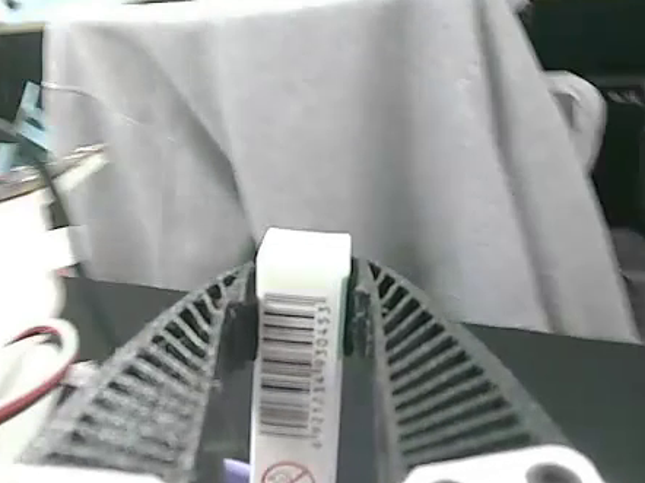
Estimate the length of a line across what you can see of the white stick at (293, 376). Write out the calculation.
Real size: about 1.7 cm
Endpoints: (254, 374), (340, 380)
Size in pixels = sqrt((340 - 254)^2 + (380 - 374)^2) = 86 px
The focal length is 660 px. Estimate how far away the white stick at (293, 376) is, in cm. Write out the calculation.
Distance = focal length * real size / size in pixels = 660 * 1.7 / 86 = 13.0 cm
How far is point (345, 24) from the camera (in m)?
0.668
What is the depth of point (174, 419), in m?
0.090
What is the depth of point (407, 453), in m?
0.085
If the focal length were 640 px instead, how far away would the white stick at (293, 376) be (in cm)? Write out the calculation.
Distance = focal length * real size / size in pixels = 640 * 1.7 / 86 = 12.7 cm
